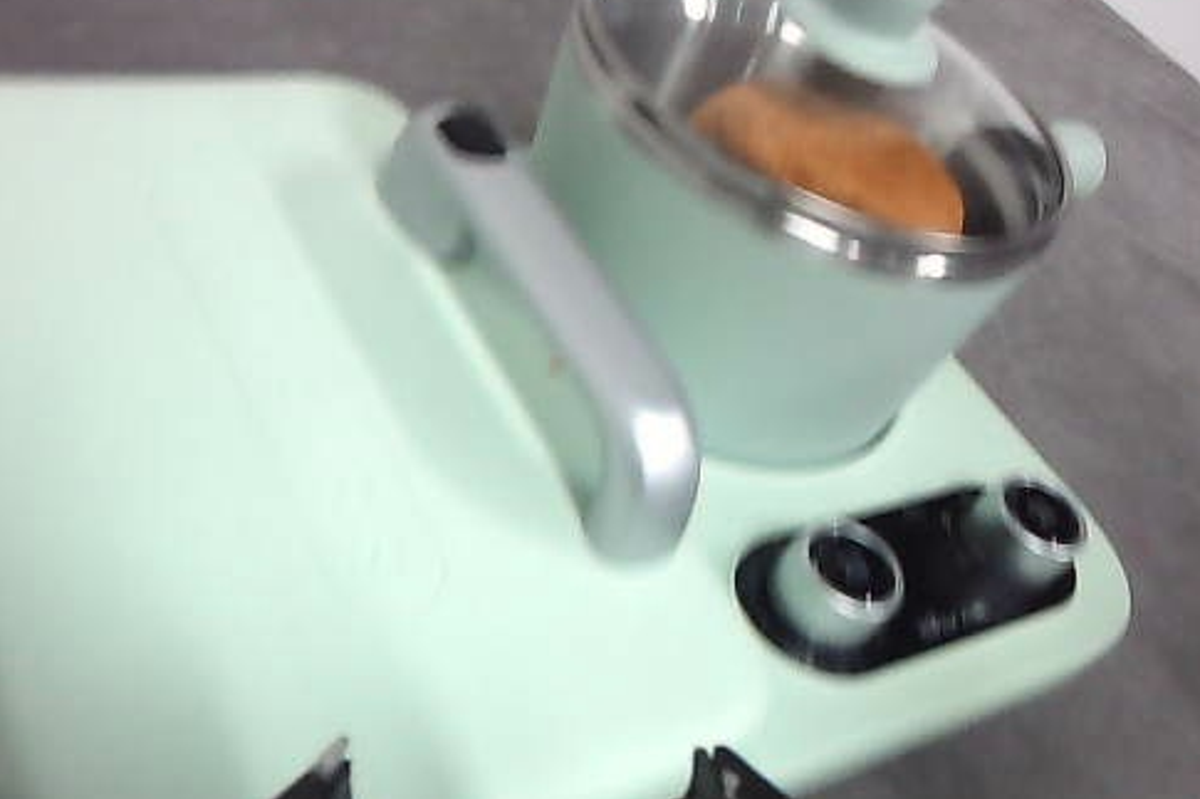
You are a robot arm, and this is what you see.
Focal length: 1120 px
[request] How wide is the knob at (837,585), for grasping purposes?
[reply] 33 millimetres.
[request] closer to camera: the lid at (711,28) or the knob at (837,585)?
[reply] The knob.
